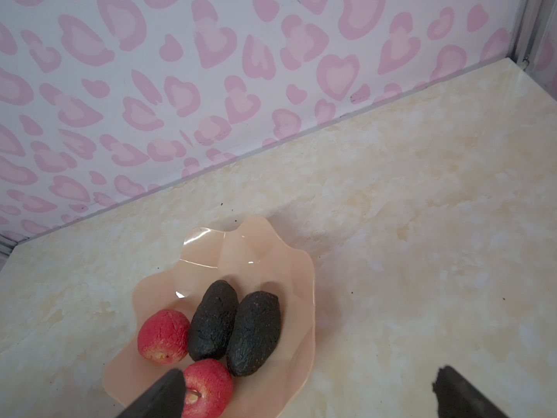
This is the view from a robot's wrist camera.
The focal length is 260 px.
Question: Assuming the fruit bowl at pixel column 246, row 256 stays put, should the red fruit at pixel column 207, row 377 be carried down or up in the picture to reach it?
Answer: up

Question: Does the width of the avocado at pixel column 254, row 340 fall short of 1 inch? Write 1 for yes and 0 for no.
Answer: 0

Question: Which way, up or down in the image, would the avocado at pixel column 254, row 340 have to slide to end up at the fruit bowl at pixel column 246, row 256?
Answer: up

